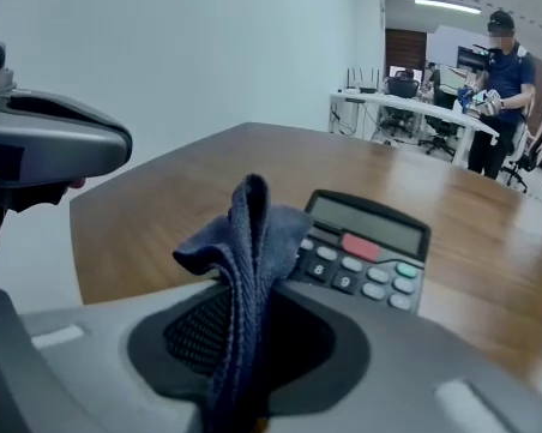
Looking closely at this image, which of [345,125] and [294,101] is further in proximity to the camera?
[345,125]

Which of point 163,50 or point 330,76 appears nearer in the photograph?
point 163,50

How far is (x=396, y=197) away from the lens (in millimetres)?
277

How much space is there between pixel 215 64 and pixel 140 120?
295 millimetres

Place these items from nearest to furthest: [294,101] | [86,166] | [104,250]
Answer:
[86,166]
[104,250]
[294,101]

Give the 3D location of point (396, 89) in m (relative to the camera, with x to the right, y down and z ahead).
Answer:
(1.577, -1.467, 1.659)

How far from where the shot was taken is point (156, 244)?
227mm

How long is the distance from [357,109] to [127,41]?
4.865ft

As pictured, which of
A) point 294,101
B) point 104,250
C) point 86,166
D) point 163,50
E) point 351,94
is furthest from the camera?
point 351,94

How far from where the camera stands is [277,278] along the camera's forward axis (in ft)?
0.342

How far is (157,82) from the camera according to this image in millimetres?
336

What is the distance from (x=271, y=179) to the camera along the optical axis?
333 millimetres

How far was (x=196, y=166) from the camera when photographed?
390 millimetres

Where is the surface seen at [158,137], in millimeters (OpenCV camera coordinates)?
(-310, -213, 413)

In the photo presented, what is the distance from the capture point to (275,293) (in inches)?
3.71

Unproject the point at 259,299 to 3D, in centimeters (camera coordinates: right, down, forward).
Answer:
(-0.6, 4.5, 9.5)

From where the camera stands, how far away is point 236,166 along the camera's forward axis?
0.377 m

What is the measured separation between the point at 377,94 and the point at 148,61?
1.527 meters

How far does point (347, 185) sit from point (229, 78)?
0.520 meters

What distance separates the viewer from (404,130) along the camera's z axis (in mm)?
2179

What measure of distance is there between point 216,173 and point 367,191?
0.961 ft

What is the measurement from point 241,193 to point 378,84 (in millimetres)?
1705

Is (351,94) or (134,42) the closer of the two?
(134,42)
